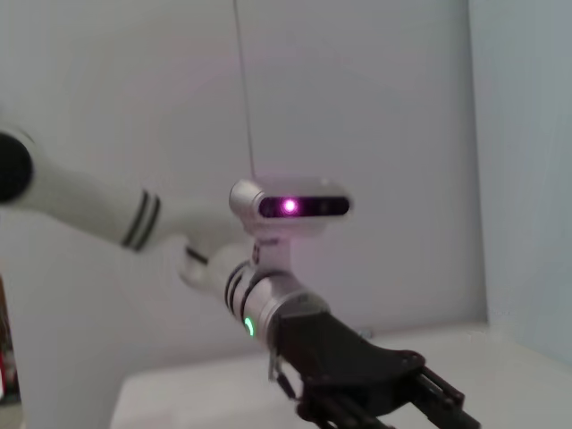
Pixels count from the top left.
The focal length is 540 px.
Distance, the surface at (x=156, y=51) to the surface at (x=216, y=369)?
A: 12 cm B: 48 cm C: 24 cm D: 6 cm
B
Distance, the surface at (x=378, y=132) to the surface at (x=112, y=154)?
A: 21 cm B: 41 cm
B
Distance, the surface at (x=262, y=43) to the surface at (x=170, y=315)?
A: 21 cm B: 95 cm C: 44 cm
C
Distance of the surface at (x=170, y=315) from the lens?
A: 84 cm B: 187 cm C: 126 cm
A
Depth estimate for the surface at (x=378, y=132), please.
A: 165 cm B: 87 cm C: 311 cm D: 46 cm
B
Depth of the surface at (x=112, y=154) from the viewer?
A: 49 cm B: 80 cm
B
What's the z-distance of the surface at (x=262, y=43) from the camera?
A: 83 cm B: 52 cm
A
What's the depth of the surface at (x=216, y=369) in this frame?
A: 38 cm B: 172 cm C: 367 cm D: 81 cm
D
